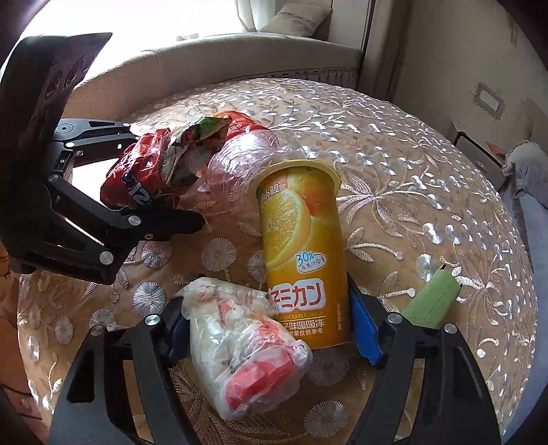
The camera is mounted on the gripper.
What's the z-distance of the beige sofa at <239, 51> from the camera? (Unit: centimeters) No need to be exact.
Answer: 39 centimeters.
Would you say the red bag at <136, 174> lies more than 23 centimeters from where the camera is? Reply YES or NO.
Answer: NO.
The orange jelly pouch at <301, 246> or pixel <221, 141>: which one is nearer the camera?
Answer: the orange jelly pouch at <301, 246>
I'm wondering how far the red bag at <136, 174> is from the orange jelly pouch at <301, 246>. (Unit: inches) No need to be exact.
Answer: About 4 inches.
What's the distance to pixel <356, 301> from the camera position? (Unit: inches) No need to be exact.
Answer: It's 3 inches away.
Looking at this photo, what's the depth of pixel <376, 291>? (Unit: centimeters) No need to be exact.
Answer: The camera is 12 centimeters from pixel <376, 291>.
